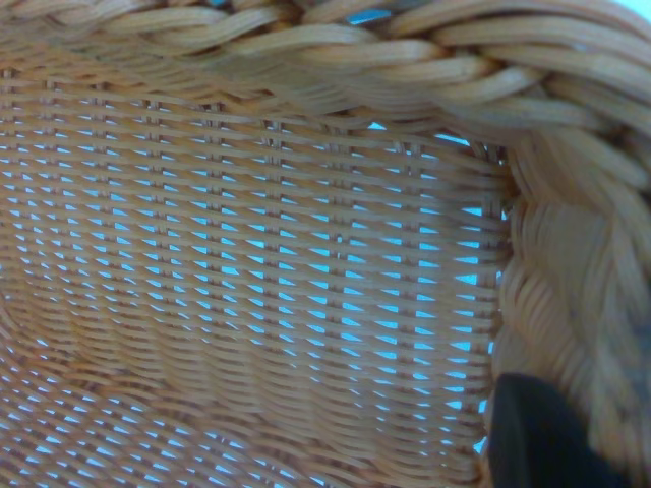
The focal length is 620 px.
depth to pixel (531, 460): 0.092 m
camera depth of pixel (536, 459): 0.092 m
pixel (536, 459) ↔ pixel (520, 419) distance: 0.014 m
distance camera to pixel (520, 419): 0.105 m
